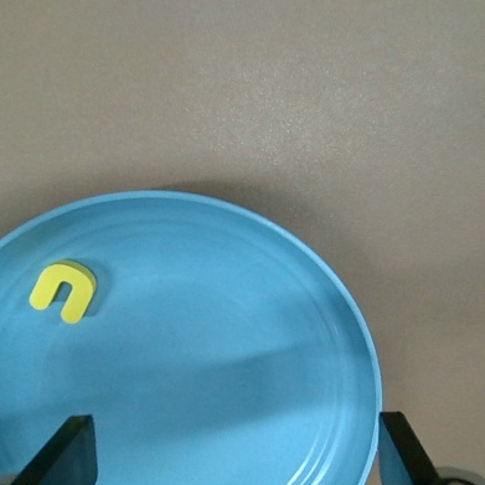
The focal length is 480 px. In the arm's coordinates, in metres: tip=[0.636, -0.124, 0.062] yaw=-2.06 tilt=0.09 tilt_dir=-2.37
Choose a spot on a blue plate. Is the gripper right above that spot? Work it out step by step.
Blue plate: pixel (218, 357)
Spot straight below the gripper: (233, 353)
Offset right in the image ≈ -0.007 m
Offset up in the image ≈ -0.002 m
Image right, in the arm's axes = (cos(yaw), sin(yaw)) = (cos(-2.06), sin(-2.06)) = (-0.470, -0.883)
Image up, in the arm's axes = (-sin(yaw), cos(yaw)) = (0.883, -0.470)
Move = offset right × image right + offset up × image up = -0.007 × (-0.470, -0.883) + (-0.002) × (0.883, -0.470) = (0.002, 0.007) m
New position = tip + move = (0.636, -0.124) + (0.002, 0.007) = (0.638, -0.117) m
Length of the move = √(0.002² + 0.007²) = 0.007 m
Lined up (within 0.02 m)? 0.007 < 0.02, so yes
